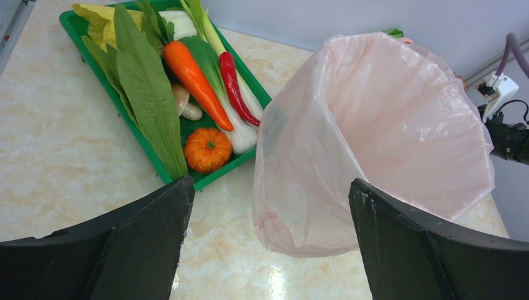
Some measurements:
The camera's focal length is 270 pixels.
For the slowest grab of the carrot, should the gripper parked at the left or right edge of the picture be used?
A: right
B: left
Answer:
A: right
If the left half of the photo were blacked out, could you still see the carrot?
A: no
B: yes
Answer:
A: no
